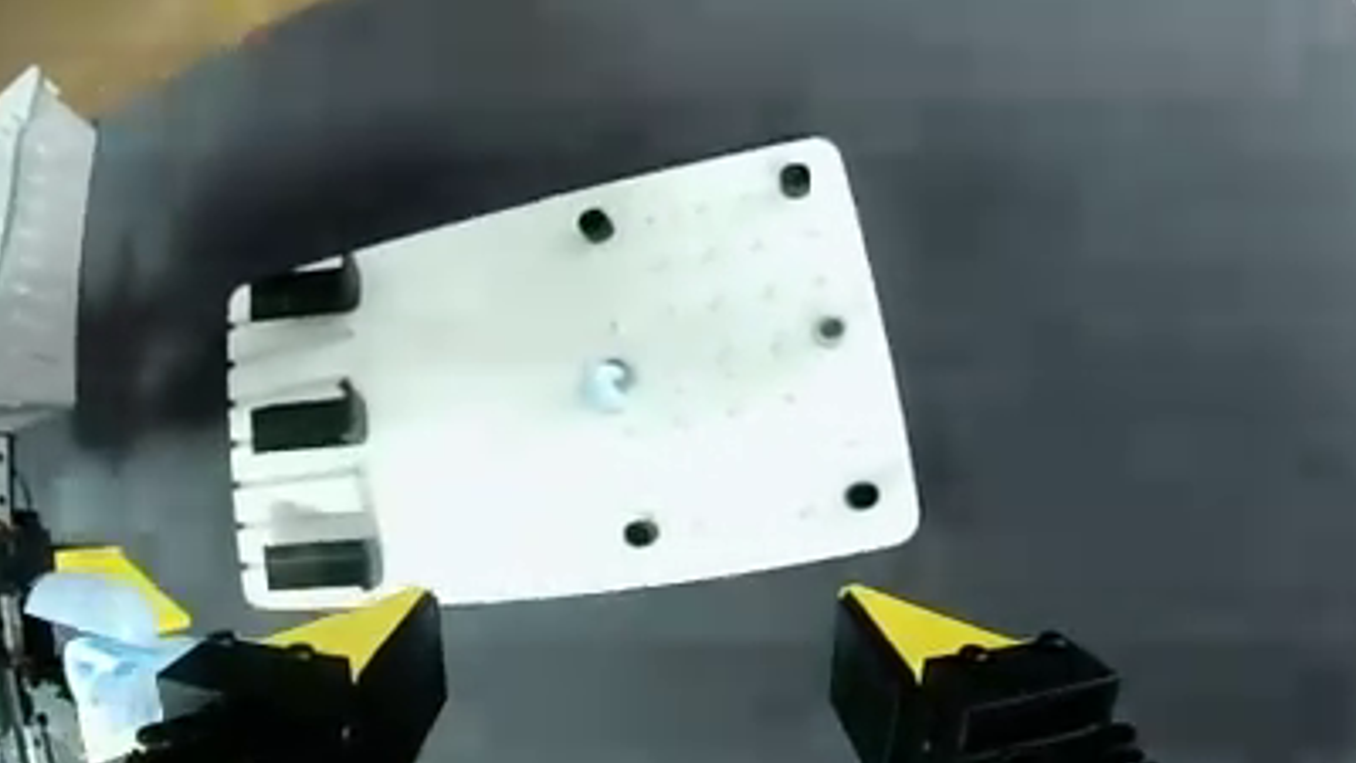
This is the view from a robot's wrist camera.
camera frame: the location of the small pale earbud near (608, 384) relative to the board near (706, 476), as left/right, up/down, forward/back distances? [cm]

3.6 left, then 3.3 up, then 0.7 forward

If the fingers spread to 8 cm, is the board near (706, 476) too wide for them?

yep

